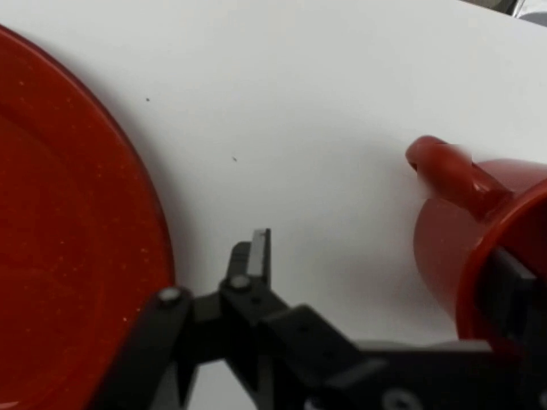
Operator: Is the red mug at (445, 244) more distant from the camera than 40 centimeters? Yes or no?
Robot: no
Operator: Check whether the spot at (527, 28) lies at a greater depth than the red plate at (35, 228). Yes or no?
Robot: no
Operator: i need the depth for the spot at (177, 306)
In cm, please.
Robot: It's 10.7 centimeters away.
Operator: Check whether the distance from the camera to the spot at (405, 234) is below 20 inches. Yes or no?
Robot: yes
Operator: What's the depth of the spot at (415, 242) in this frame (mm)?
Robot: I'd estimate 210 millimeters.
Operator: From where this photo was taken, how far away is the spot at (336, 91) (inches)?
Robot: It's roughly 8.0 inches from the lens.
